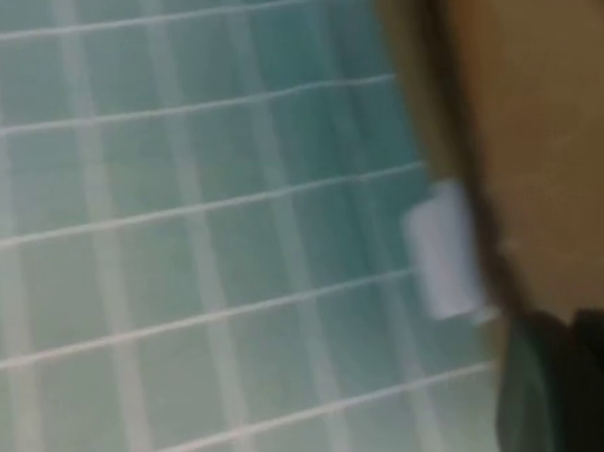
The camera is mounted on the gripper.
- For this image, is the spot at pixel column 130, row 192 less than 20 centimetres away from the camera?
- no
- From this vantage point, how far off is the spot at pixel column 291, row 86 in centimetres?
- 40.7 centimetres
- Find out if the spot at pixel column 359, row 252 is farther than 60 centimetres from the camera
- no
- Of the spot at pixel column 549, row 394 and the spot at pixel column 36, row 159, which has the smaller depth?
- the spot at pixel column 549, row 394
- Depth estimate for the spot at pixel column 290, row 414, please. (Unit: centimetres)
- 35.2 centimetres
